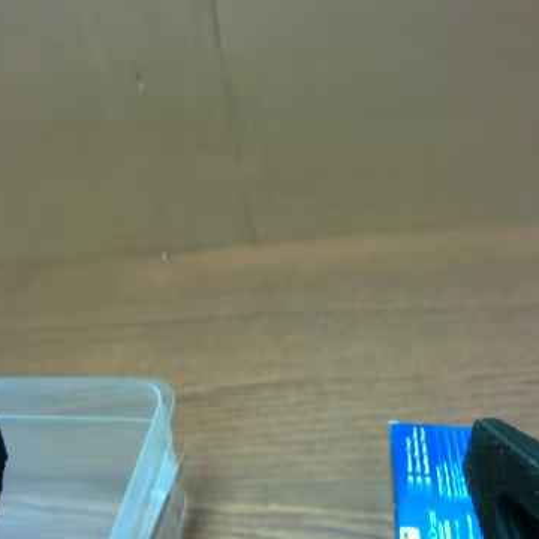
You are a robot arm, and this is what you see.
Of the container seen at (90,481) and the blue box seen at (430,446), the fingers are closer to the blue box.
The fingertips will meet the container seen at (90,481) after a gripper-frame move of 10.7 cm to the left, 23.3 cm down and 19.7 cm forward.
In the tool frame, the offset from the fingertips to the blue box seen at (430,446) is 12.9 cm to the right, 16.3 cm down and 16.4 cm forward.
